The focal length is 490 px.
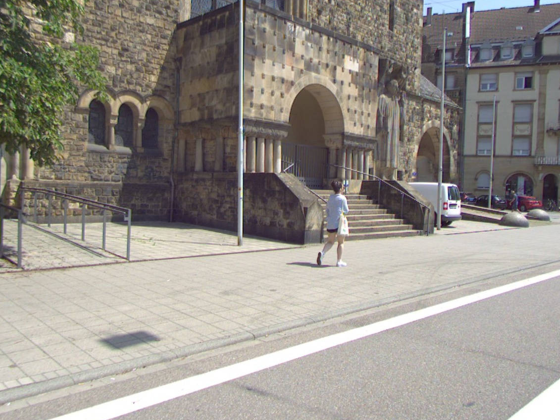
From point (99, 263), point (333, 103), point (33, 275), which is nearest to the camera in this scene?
point (33, 275)

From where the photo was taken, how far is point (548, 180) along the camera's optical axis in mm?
59270

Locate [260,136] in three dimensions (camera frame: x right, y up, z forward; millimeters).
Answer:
(-625, 2248, 15565)

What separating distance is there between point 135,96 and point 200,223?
4.62 m

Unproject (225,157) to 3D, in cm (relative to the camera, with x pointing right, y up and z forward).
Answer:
(-181, 166, 1589)

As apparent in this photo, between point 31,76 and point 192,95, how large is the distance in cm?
949

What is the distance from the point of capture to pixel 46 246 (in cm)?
940

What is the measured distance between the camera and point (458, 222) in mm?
24213

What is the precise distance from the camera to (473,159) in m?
58.8

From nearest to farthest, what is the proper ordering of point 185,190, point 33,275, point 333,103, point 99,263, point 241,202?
point 33,275, point 99,263, point 241,202, point 185,190, point 333,103

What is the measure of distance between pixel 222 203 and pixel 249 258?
5.60 m

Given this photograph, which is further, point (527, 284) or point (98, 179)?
point (98, 179)

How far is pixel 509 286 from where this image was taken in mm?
8796

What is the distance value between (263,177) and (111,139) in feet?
17.5

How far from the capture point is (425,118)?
1194 inches

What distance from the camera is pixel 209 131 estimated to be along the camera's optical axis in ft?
53.9

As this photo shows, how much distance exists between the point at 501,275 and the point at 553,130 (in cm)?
5289

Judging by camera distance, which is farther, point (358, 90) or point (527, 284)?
point (358, 90)

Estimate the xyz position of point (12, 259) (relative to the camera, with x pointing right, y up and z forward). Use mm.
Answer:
(-4653, -844, 8127)

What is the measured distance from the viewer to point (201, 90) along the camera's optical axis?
16.0 meters

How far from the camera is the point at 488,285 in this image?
8828 mm

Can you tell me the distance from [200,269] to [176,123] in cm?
966
